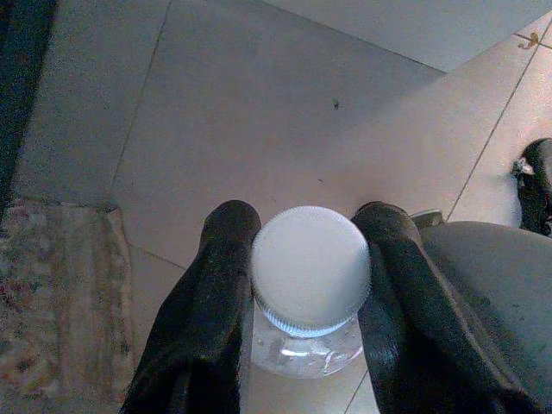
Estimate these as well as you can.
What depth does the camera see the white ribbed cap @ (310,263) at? 79 mm, roughly.
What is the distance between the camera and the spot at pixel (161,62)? 608 mm from the camera.
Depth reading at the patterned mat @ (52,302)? 643 mm from the camera.
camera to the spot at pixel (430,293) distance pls Around 64 mm.
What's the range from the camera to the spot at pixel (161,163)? The depth is 626 mm.
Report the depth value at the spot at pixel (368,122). 576 mm.
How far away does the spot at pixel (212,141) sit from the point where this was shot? The camera is 611 mm from the spot at pixel (212,141).
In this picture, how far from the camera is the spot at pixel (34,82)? 626 mm.
